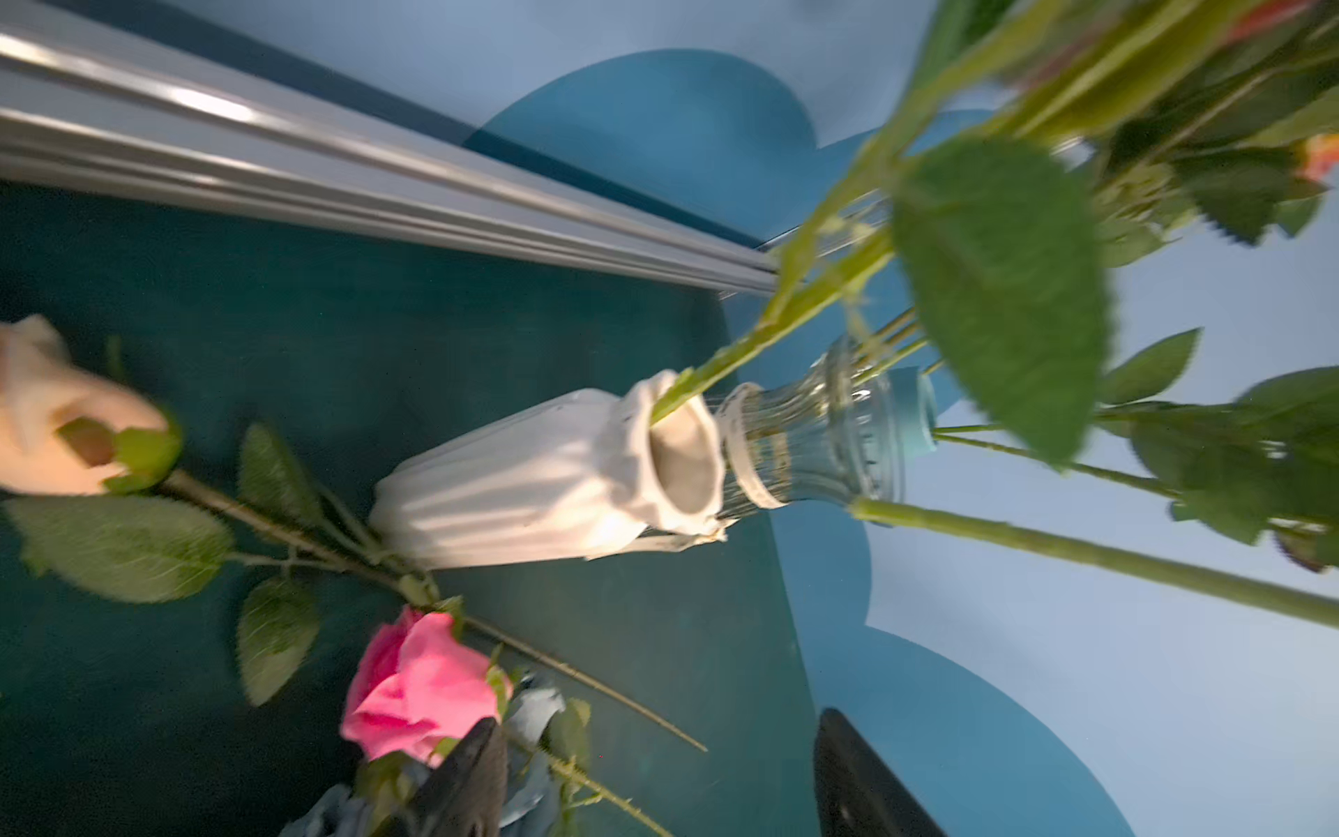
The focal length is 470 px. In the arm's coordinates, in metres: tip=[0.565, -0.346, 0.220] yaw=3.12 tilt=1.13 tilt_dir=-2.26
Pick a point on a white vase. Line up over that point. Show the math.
White vase: at (560, 480)
Going straight down, the gripper lands at: (386, 675)
Offset right in the image ≈ 0.019 m
Offset up in the image ≈ 0.059 m
Image right, in the arm's axes = (cos(yaw), sin(yaw)) = (cos(3.12), sin(3.12)) = (-1.000, 0.022)
Image up, in the arm's axes = (-sin(yaw), cos(yaw)) = (-0.022, -1.000)
Move = offset right × image right + offset up × image up = 0.019 × (-1.000, 0.022) + 0.059 × (-0.022, -1.000) = (-0.020, -0.059) m
New position = tip + move = (0.565, -0.346) + (-0.020, -0.059) = (0.545, -0.405) m
Length of the move = √((-0.020)² + (-0.059)²) = 0.062 m
Already lined up (within 0.02 m)? 0.062 ≥ 0.02, so no
